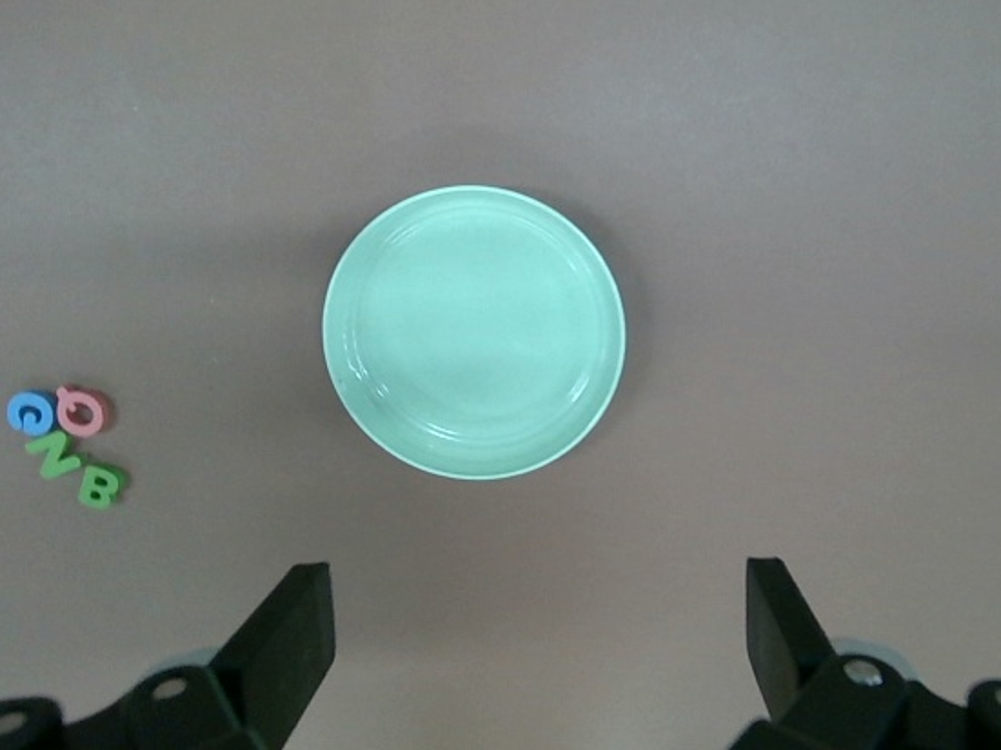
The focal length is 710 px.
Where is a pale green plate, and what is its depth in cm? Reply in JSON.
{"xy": [475, 322], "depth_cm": 48.0}
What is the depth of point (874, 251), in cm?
47.4
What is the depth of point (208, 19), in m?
0.44
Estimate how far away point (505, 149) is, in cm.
46.0
